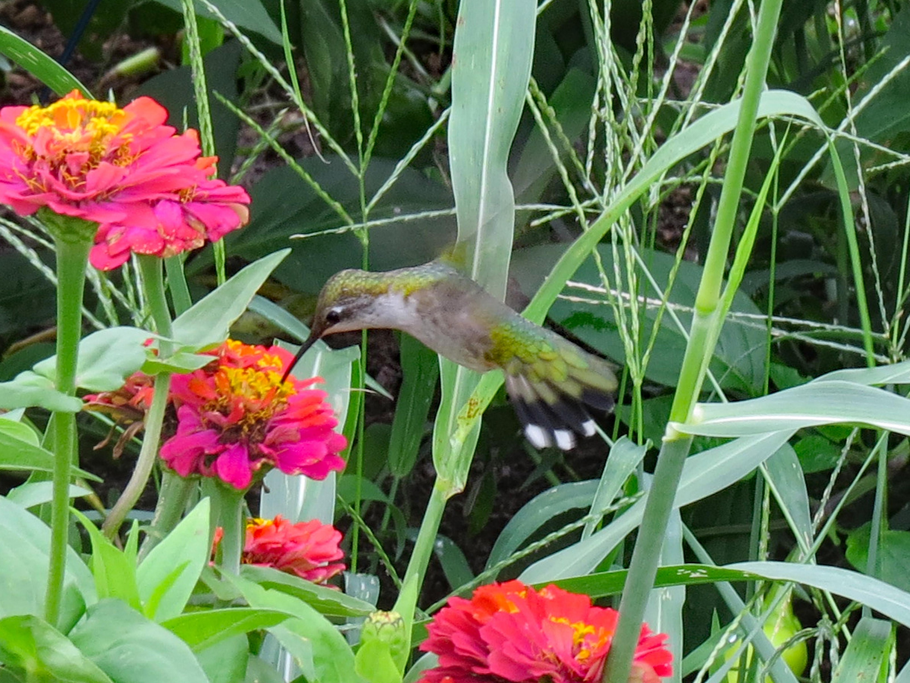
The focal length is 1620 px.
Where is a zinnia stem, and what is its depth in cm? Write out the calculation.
Pixel: (64, 420)
Edges: (53, 622), (72, 237)
Size in the image = √((72 − 53)² + (622 − 237)²) = 385 px
True size ≈ 8.1 cm
Depth = focal length × true size ÷ size in the image = 1620 × 8.1 ÷ 385 = 34.1 cm
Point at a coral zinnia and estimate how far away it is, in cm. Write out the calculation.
Pixel: (250, 420)
Edges: (177, 409), (343, 436)
Size in the image = √((343 − 177)² + (436 − 409)²) = 168 px
True size ≈ 4.2 cm
Depth = focal length × true size ÷ size in the image = 1620 × 4.2 ÷ 168 = 40.5 cm
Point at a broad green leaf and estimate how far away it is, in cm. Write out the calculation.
Pixel: (653, 175)
Edges: (524, 312), (786, 90)
Size in the image = √((786 − 524)² + (312 − 90)²) = 343 px
True size ≈ 8.3 cm
Depth = focal length × true size ÷ size in the image = 1620 × 8.3 ÷ 343 = 39.2 cm
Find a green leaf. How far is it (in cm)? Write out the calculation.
Pixel: (688, 492)
Edges: (526, 581), (792, 432)
Size in the image = √((792 − 526)² + (581 − 432)²) = 305 px
True size ≈ 9.2 cm
Depth = focal length × true size ÷ size in the image = 1620 × 9.2 ÷ 305 = 48.9 cm
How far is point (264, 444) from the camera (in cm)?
40.4
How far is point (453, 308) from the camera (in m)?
0.572
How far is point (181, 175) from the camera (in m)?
0.357
